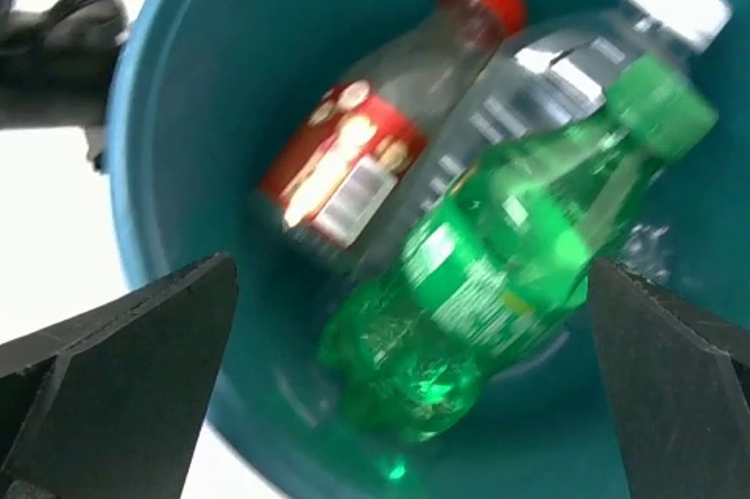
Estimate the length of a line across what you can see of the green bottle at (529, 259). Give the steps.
Actual span ≈ 5.8 cm
Endpoints: (452, 186), (578, 304)
Span in pixels = √((578 − 452)² + (304 − 186)²) = 173 px
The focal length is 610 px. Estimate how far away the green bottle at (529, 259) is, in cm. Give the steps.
Distance from the camera = focal length × actual span ÷ span in pixels = 610 × 5.8 ÷ 173 = 20.5 cm
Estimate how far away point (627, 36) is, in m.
0.23
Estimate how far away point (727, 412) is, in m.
0.08
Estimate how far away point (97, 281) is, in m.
0.42
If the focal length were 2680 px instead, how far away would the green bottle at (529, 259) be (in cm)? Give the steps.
Distance from the camera = focal length × actual span ÷ span in pixels = 2680 × 5.8 ÷ 173 = 89.8 cm
